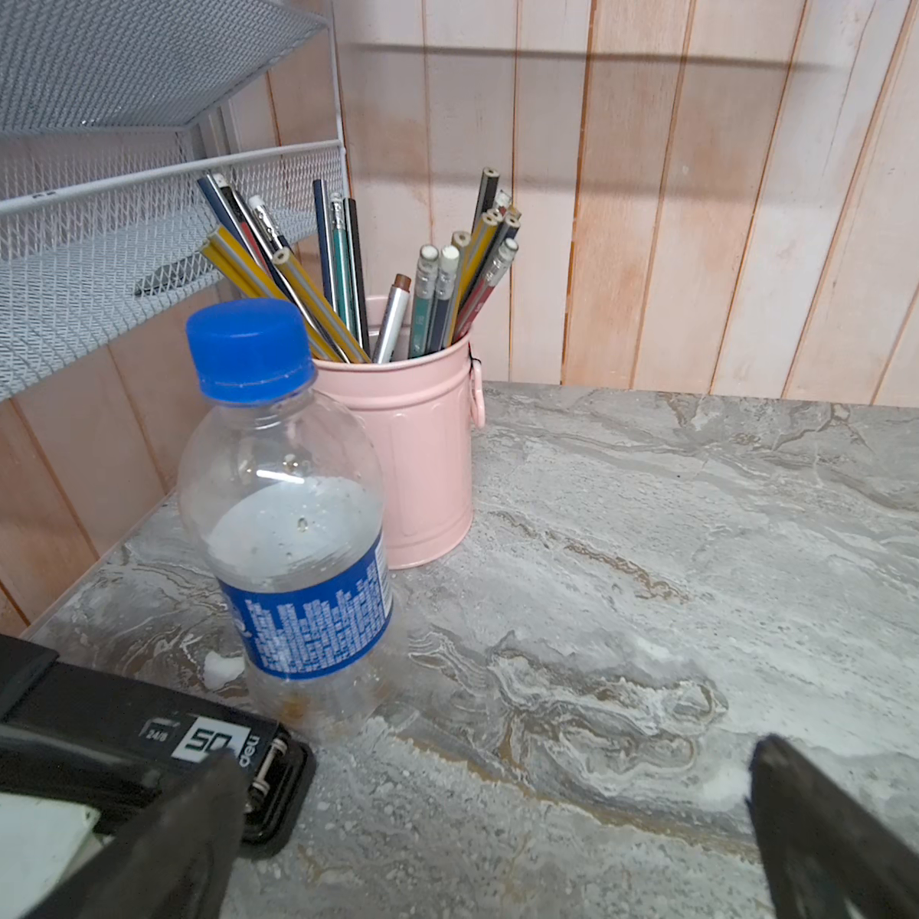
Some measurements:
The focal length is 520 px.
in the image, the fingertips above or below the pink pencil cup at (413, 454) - Below.
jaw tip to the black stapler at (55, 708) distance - 7 inches.
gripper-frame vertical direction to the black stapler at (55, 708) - Down.
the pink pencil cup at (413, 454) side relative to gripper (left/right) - Left.
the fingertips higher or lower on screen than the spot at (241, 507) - Lower.
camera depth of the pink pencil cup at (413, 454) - 10 inches.
